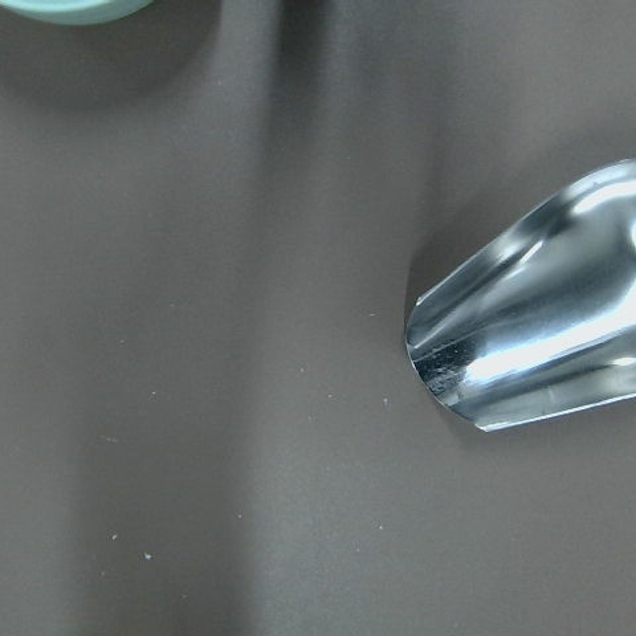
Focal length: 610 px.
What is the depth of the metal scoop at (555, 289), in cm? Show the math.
Physical span: about 9.5 cm
Opposite edges: (535, 209), (585, 407)
Span in the image = sqrt((585 - 535)^2 + (407 - 209)^2) = 204 px
Depth = focal length * physical span / span in the image = 610 * 9.5 / 204 = 28.4 cm
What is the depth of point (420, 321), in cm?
29.3
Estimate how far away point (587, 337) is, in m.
0.278
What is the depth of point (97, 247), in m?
0.304
